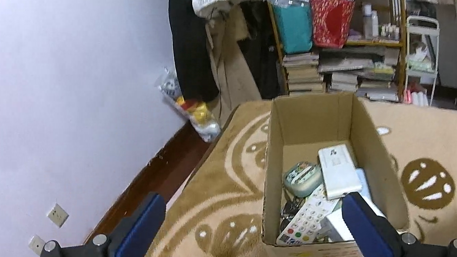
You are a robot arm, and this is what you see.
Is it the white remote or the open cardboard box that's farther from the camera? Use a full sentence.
In terms of distance to the camera, between the white remote and the open cardboard box the larger belongs to the white remote.

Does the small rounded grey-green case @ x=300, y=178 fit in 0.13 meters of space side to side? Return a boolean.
True

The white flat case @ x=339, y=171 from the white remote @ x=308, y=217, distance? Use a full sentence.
The segment joining the white flat case @ x=339, y=171 and the white remote has a length of 0.084 meters.

